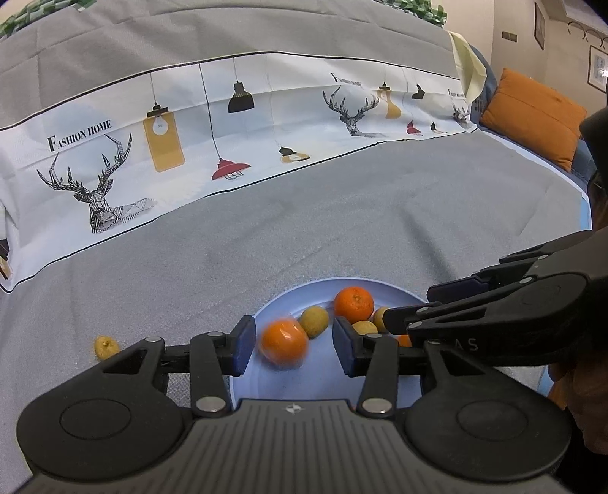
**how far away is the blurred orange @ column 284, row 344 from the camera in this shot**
about 213mm

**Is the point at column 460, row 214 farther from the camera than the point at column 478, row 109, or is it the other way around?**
the point at column 478, row 109

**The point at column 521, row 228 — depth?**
about 409mm

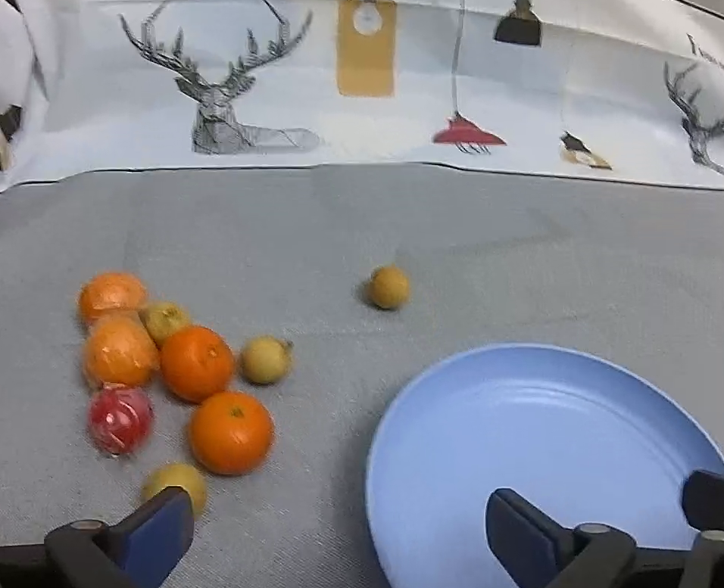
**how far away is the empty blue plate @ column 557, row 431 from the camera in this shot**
about 283mm

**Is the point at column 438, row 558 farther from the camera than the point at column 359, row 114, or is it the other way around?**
the point at column 359, row 114

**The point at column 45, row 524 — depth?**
about 205mm

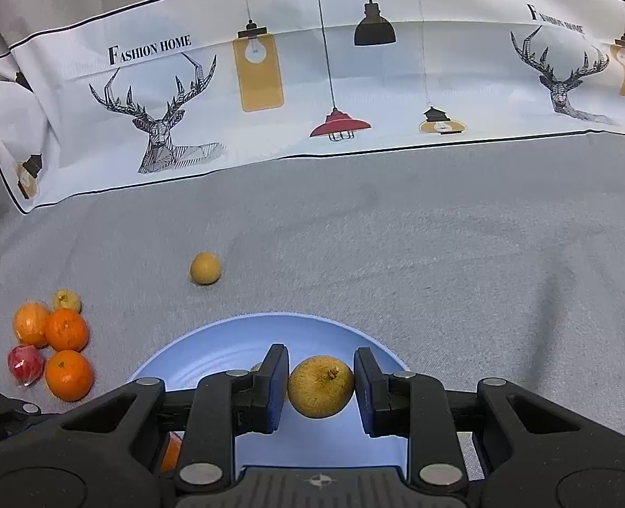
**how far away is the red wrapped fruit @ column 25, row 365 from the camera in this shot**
about 257mm

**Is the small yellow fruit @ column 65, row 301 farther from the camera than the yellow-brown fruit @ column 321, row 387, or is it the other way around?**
the small yellow fruit

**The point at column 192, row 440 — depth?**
about 67mm

